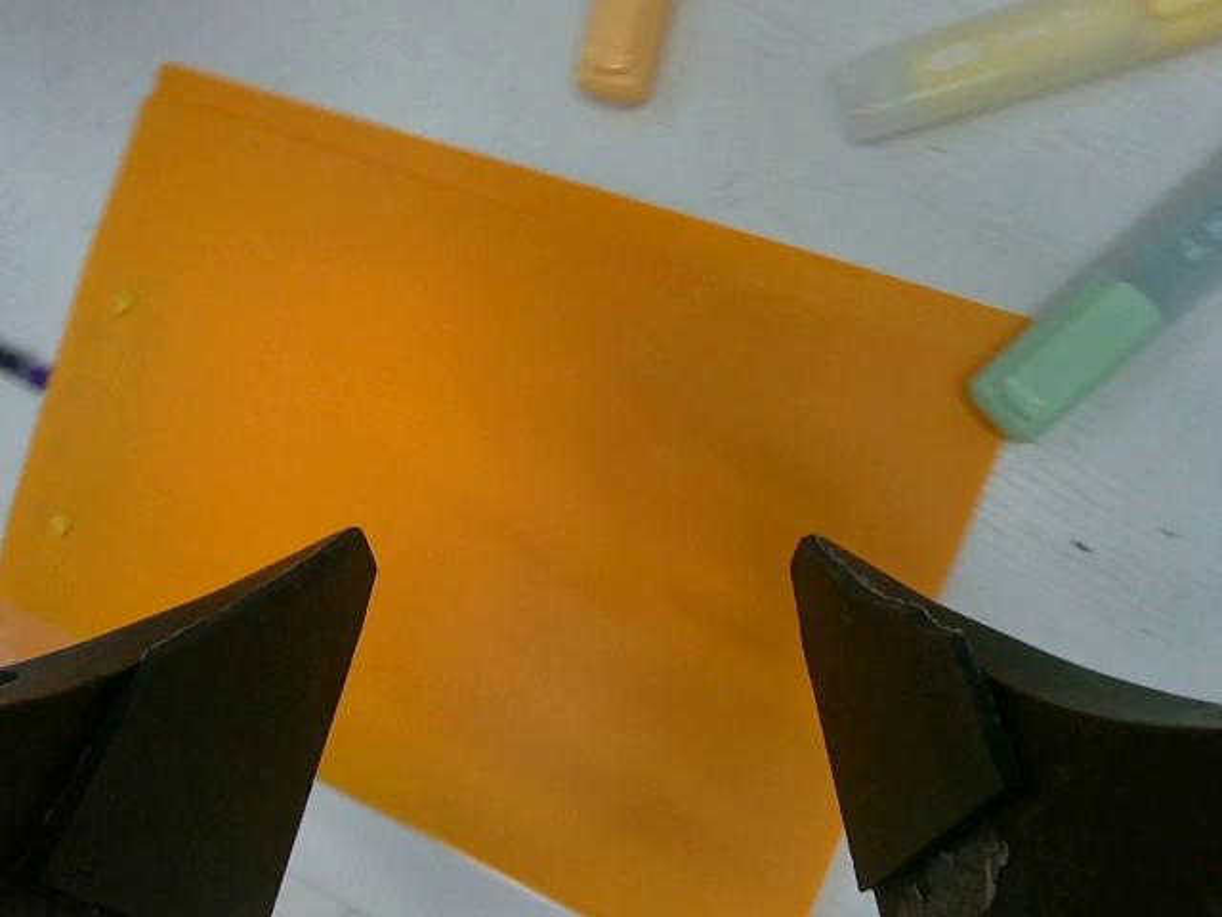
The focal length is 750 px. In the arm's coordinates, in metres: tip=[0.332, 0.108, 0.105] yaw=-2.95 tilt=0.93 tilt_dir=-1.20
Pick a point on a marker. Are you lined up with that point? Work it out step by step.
Marker: at (1165, 268)
Where the gripper would land if it went straight down: (653, 528)
Gap right in the picture ~ 0.138 m
Gap up in the picture ~ 0.072 m
Picture right, in the arm's axes = (cos(yaw), sin(yaw)) = (cos(-2.95), sin(-2.95)) = (-0.982, -0.190)
Picture up, in the arm's axes = (-sin(yaw), cos(yaw)) = (0.190, -0.982)
Move = gap right * picture right + gap up * picture up = 0.138 * (-0.982, -0.190) + 0.072 * (0.190, -0.982) = (-0.122, -0.097) m
New position = tip + move = (0.332, 0.108) + (-0.122, -0.097) = (0.210, 0.011) m
Distance to move = sqrt((-0.122)**2 + (-0.097)**2) = 0.156 m
Lined up (within 0.02 m)? 0.156 >= 0.02, so no
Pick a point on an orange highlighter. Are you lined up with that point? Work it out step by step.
Orange highlighter: at (625, 33)
Where the gripper would land if it went straight down: (653, 528)
Gap right in the picture ~ -0.007 m
Gap up in the picture ~ 0.145 m
Picture right, in the arm's axes = (cos(yaw), sin(yaw)) = (cos(-2.95), sin(-2.95)) = (-0.982, -0.190)
Picture up, in the arm's axes = (-sin(yaw), cos(yaw)) = (0.190, -0.982)
Move = gap right * picture right + gap up * picture up = -0.007 * (-0.982, -0.190) + 0.145 * (0.190, -0.982) = (0.034, -0.141) m
New position = tip + move = (0.332, 0.108) + (0.034, -0.141) = (0.366, -0.033) m
Distance to move = sqrt(0.034**2 + (-0.141)**2) = 0.145 m
Lined up (within 0.02 m)? 0.145 >= 0.02, so no
